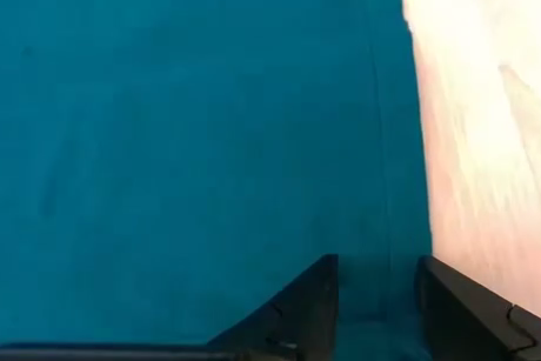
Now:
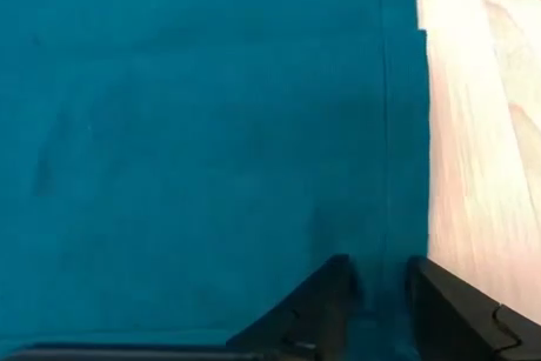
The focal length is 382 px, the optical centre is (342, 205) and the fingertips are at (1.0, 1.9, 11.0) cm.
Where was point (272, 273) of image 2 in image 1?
[269, 278]
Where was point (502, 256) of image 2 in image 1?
[507, 247]
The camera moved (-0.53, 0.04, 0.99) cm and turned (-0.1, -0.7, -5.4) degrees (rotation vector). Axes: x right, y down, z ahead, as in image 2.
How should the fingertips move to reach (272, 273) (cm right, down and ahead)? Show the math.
In image 1: (269, 278)
Lens distortion: small
With the camera's turn undone = (269, 278) rotated by (0.1, 0.7, 5.4) degrees = (267, 270)
Disparity in x = 267 - 272 = -5 px, too small to triangulate
Estimated depth ~ 10.6 cm
Right of the camera = (x - centre x) * depth / focal length = (272 - 342) * 10.6 / 382 = -1.9 cm
Down from the camera = (y - centre y) * depth / focal length = (273 - 205) * 10.6 / 382 = 1.9 cm
Offset = (right, down, depth) - fingertips = (-1.9, 1.9, 10.6) - (1.0, 1.9, 11.0) = (-2.9, 0.0, -0.4) cm
Between the fingers? maybe
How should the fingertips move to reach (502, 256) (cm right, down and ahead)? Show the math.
In image 1: (507, 247)
Lens distortion: small
With the camera's turn undone = (507, 247) rotated by (0.1, 0.7, 5.4) degrees = (508, 262)
Disparity in x = 508 - 502 = 6 px, too small to triangulate
Estimated depth ~ 10.1 cm
Right of the camera = (x - centre x) * depth / focal length = (502 - 342) * 10.1 / 382 = 4.2 cm
Down from the camera = (y - centre y) * depth / focal length = (256 - 205) * 10.1 / 382 = 1.3 cm
Offset = (right, down, depth) - fingertips = (4.2, 1.3, 10.1) - (1.0, 1.9, 11.0) = (3.2, -0.6, -0.9) cm
Between the fingers? maybe
